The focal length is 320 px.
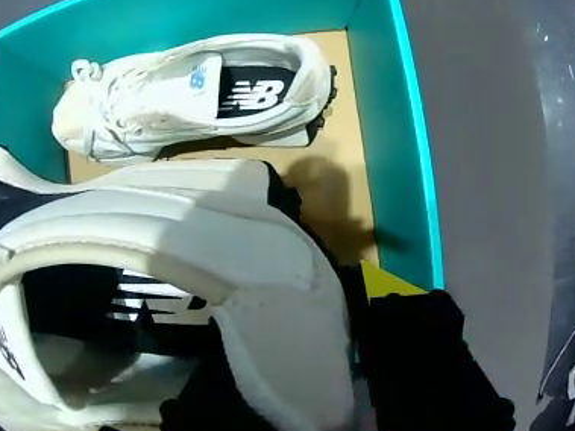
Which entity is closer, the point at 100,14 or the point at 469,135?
the point at 100,14

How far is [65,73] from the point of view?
29.0cm

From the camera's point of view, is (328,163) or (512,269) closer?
(328,163)

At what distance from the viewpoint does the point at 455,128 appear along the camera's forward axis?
13.11 inches

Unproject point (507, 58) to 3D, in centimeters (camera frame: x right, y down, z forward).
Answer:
(29.5, -20.1, 32.1)

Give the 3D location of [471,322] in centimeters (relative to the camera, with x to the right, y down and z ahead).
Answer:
(23.5, 15.7, 36.8)

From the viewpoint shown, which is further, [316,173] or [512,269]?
[512,269]

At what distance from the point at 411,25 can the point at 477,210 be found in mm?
244

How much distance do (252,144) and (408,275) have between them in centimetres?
19.7

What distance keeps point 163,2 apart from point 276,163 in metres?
0.19

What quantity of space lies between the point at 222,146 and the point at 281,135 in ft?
0.23

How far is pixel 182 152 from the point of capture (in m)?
0.33

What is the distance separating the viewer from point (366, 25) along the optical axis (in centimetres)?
23.9

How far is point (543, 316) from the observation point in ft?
1.23

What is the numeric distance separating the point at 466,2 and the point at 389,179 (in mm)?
290

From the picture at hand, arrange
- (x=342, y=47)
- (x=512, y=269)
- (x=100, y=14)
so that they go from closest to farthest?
(x=100, y=14) < (x=342, y=47) < (x=512, y=269)

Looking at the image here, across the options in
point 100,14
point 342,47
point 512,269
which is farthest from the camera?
point 512,269

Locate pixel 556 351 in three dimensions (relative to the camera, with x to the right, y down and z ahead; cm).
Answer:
(133.3, 83.2, 115.5)

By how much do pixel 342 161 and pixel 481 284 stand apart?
248 mm

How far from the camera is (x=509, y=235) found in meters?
0.35

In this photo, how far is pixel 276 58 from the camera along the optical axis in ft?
0.83

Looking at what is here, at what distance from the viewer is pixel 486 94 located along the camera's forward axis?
0.33 metres

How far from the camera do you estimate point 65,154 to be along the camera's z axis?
1.052 ft
